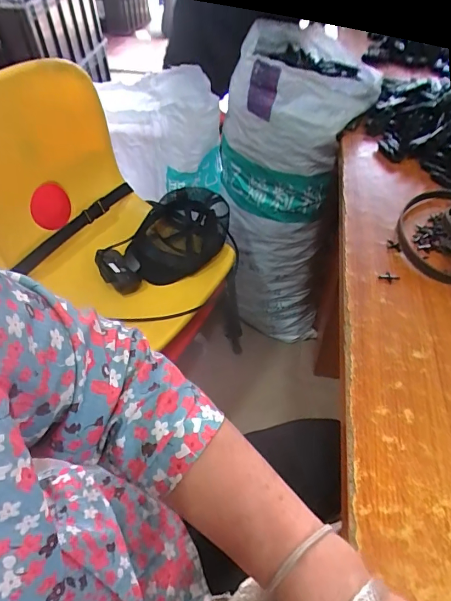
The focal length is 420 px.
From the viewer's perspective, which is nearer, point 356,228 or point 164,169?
point 356,228

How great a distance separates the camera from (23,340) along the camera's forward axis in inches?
8.34

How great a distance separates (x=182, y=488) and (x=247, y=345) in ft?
3.157

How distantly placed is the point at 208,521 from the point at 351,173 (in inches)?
23.81

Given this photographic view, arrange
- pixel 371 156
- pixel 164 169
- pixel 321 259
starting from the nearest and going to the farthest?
pixel 371 156 → pixel 164 169 → pixel 321 259

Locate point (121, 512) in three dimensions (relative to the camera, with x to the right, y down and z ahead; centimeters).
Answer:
(-9.5, 19.4, 38.2)

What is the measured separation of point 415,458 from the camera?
34.9 centimetres

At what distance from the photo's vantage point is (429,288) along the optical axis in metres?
0.499

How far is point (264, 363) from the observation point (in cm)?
122.1

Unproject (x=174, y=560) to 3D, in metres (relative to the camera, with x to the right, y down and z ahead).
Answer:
(-0.044, 0.224, 0.360)

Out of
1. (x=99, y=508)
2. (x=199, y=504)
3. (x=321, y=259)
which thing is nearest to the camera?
(x=199, y=504)

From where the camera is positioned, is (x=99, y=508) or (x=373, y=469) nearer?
(x=373, y=469)

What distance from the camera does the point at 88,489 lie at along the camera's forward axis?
39.3 cm

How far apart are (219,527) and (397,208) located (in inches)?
20.40

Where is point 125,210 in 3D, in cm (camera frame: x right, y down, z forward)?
(-20.8, -18.7, 86.9)

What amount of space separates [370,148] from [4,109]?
25.62 inches

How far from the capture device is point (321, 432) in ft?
1.598

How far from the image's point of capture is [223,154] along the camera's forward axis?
0.936 meters

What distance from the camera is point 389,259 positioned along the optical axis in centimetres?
53.2

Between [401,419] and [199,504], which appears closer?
[199,504]

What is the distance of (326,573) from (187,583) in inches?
6.75

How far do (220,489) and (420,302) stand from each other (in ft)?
1.099

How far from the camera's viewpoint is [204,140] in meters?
0.877
